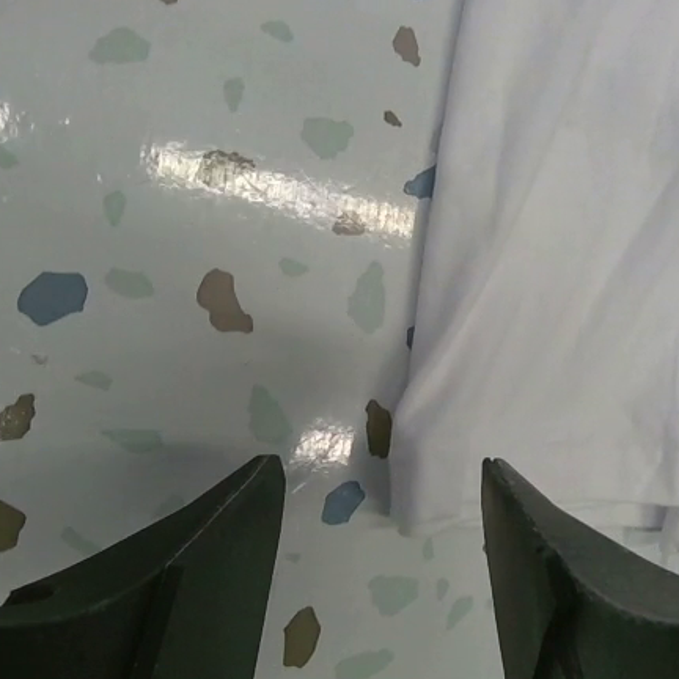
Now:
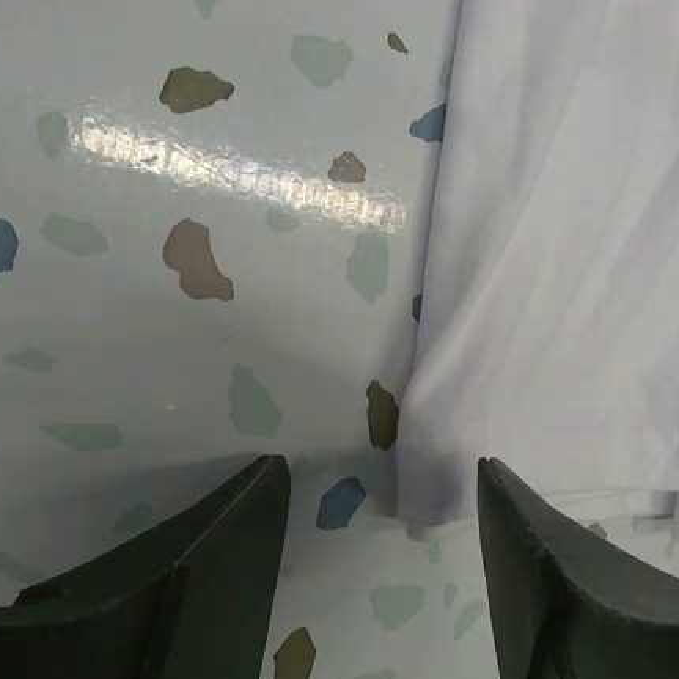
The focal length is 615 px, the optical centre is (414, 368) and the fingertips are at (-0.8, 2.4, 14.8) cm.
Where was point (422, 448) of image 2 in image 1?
[412, 458]
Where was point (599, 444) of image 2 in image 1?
[584, 459]
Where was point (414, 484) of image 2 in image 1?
[405, 489]
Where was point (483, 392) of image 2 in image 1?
[466, 411]
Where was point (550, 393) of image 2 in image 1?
[534, 413]
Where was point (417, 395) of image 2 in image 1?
[407, 412]
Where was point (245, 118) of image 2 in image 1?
[264, 187]
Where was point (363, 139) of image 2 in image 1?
[363, 199]
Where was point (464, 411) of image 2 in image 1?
[450, 427]
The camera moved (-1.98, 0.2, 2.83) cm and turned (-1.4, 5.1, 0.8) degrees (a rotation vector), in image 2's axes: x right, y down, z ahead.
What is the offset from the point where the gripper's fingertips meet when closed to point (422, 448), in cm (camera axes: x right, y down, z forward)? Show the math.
Same point in image 1: (412, 458)
Lens distortion: small
Corrected for the turn = (412, 458) rotated by (1.4, -5.1, -0.8) degrees = (358, 443)
Disparity in x = 358 − 422 = -64 px
Pixels from centre = 358 − 414 = -56 px
Depth = (focal length × move right − pixels from centre × move ahead) / disparity = (615 × (-1.98) − (-56) × 2.83) / (-64) = (-1217.7 − (-158.48)) / (-64) = -1059.22 / (-64) = 16.6 cm
Right of the camera = (x − centre x) × depth / focal length = (422 − 414) × 16.6 / 615 = 0.2 cm
Down from the camera = (y − centre y) × depth / focal length = (448 − 368) × 16.6 / 615 = 2.2 cm
From the fingertips = (right, down, depth) − fingertips = (0.2, 2.2, 16.6) − (-0.8, 2.4, 14.8) = (1.0, -0.2, 1.8) cm
Between the fingers? maybe
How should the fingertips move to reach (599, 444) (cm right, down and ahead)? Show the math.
Same point in image 1: (584, 459)
Lens distortion: small
Corrected for the turn = (584, 459) rotated by (1.4, -5.1, -0.8) degrees = (527, 440)
Disparity in x = 527 − 599 = -72 px
Pixels from centre = 527 − 414 = 113 px
Depth = (focal length × move right − pixels from centre × move ahead) / disparity = (615 × (-1.98) − 113 × 2.83) / (-72) = (-1217.7 − 319.79) / (-72) = -1537.49 / (-72) = 21.4 cm
Right of the camera = (x − centre x) × depth / focal length = (599 − 414) × 21.4 / 615 = 6.4 cm
Down from the camera = (y − centre y) × depth / focal length = (444 − 368) × 21.4 / 615 = 2.6 cm
From the fingertips = (right, down, depth) − fingertips = (6.4, 2.6, 21.4) − (-0.8, 2.4, 14.8) = (7.2, 0.2, 6.6) cm
Between the fingers? no
